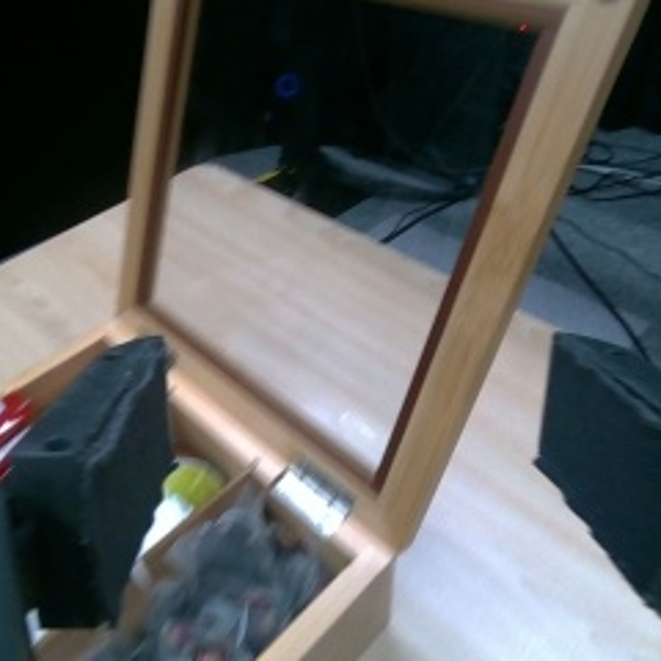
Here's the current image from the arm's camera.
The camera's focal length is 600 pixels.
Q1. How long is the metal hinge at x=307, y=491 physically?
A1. It comes to about 35 mm.

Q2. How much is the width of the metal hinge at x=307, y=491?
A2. Probably around 20 mm.

